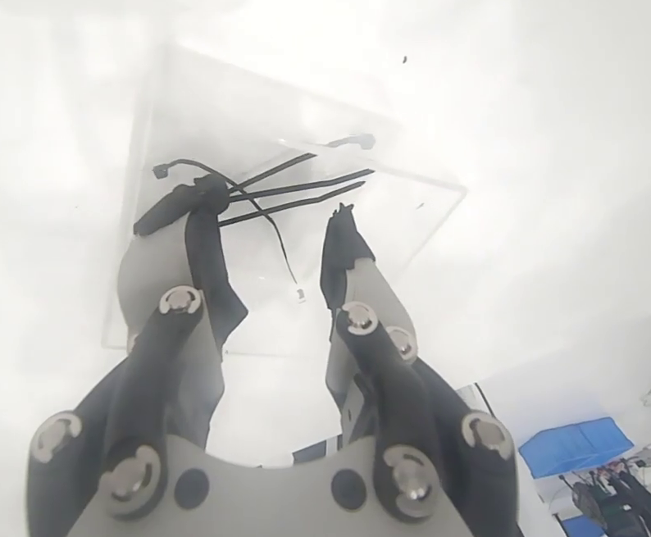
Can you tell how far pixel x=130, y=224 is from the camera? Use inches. 5.4
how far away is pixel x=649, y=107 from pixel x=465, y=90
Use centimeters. 9.0
